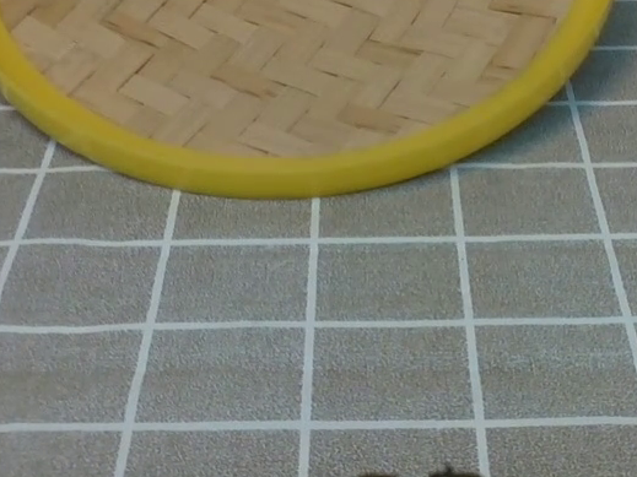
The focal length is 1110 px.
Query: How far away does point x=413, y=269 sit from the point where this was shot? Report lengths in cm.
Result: approximately 34.2 centimeters
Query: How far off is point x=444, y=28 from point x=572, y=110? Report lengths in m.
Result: approximately 0.057 meters
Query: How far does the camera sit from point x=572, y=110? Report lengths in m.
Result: approximately 0.406 meters
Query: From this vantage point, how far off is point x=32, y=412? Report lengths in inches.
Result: approximately 11.9 inches
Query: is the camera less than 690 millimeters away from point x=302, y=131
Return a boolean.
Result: true
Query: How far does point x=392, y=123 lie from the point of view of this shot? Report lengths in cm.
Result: approximately 38.6 centimeters
